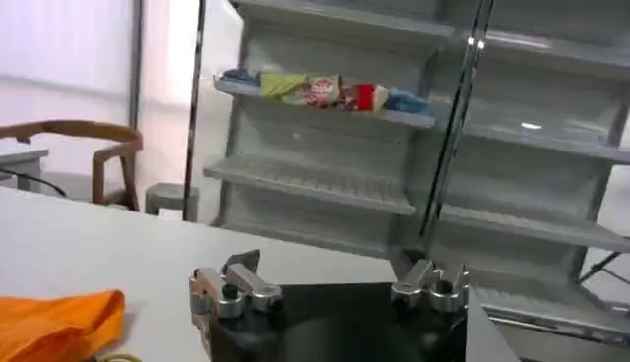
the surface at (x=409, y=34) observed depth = 1.25 m
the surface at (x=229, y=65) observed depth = 1.48 m
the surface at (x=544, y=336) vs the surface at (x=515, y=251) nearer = The surface at (x=544, y=336)
